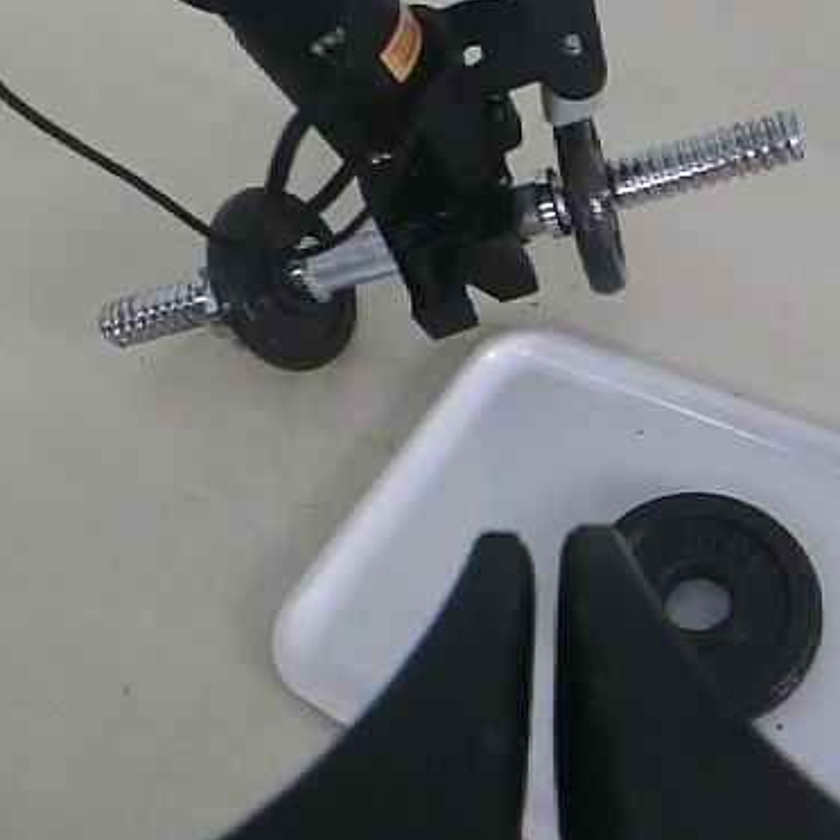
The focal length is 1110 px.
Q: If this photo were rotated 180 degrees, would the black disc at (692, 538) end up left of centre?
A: Yes.
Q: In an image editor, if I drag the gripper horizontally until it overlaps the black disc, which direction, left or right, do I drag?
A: Right.
